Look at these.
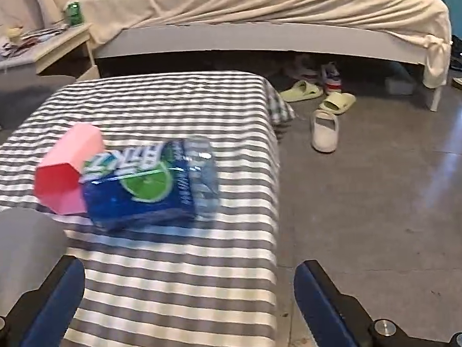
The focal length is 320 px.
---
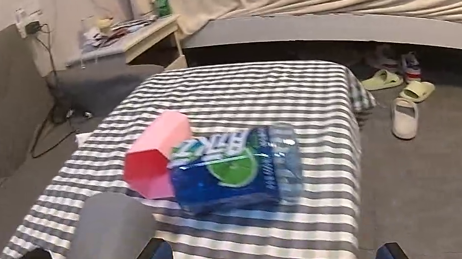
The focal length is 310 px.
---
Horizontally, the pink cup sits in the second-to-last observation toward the left.
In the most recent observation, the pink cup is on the left.
